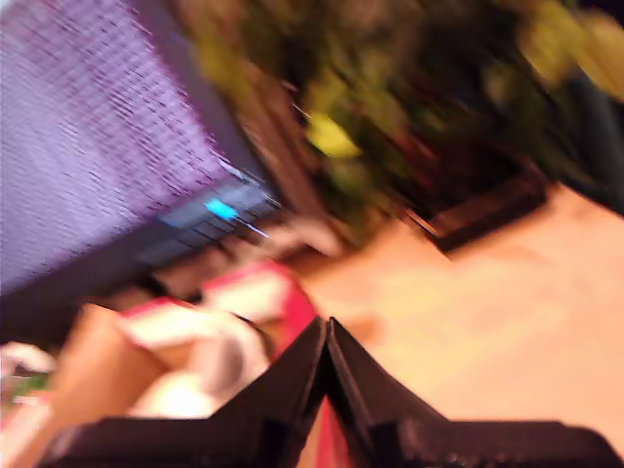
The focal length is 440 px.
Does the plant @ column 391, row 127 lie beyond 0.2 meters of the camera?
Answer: Yes
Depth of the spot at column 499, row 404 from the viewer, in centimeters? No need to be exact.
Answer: 30 centimeters.
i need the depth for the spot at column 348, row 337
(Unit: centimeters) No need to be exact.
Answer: About 11 centimeters from the camera.
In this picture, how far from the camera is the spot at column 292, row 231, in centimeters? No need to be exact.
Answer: The camera is 61 centimeters from the spot at column 292, row 231.
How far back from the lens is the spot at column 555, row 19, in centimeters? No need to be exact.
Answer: Depth: 31 centimeters.
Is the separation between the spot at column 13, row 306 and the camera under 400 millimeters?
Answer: No
